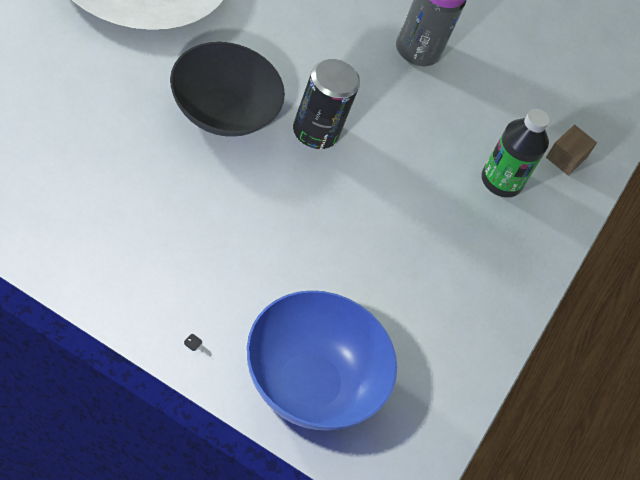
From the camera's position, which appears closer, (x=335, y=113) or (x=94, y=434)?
(x=94, y=434)

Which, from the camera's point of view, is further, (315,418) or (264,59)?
(264,59)

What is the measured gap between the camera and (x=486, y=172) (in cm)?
191.5

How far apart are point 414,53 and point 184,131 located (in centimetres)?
37.0

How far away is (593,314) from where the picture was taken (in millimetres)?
2942

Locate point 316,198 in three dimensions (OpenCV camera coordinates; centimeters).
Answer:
(-0.5, -5.6, 184.6)

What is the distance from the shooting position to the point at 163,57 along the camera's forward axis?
6.289 feet

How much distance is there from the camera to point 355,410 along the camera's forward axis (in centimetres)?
166.0

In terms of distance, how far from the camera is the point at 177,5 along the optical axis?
196.6 centimetres

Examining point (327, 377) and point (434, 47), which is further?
point (434, 47)

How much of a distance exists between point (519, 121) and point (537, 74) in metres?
0.246

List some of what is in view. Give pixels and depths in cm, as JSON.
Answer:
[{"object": "bowl", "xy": [227, 88], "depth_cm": 190.8}, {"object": "bottle", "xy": [516, 154], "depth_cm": 184.7}]

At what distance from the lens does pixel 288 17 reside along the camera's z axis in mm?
2013

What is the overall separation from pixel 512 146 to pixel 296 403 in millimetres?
467

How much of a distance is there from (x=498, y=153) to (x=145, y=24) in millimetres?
520

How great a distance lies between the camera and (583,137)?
1970 mm

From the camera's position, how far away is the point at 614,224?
309.3 centimetres

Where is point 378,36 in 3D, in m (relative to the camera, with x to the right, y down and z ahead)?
(0.086, -0.300, 2.035)
